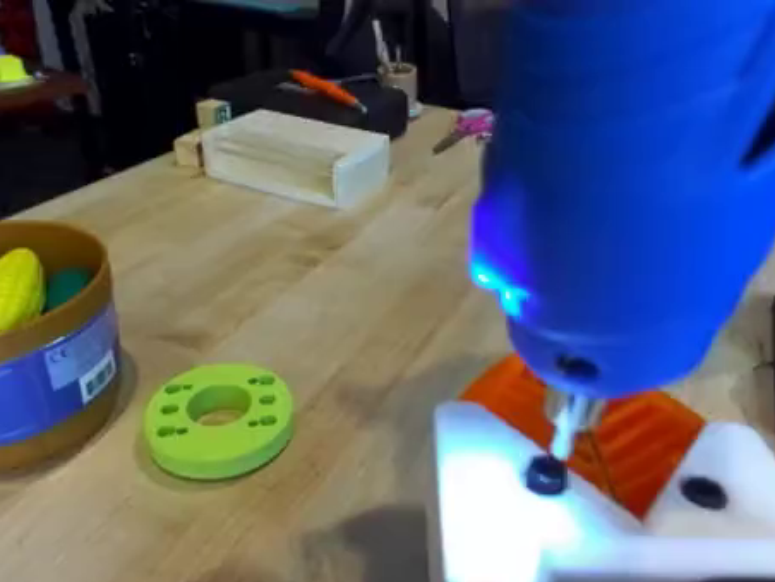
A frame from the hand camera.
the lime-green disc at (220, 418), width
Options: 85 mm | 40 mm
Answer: 85 mm
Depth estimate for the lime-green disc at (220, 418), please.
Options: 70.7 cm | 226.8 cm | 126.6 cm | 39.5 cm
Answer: 39.5 cm
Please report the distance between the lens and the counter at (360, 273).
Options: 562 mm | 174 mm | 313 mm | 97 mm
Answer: 562 mm
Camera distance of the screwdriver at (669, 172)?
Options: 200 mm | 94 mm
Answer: 94 mm
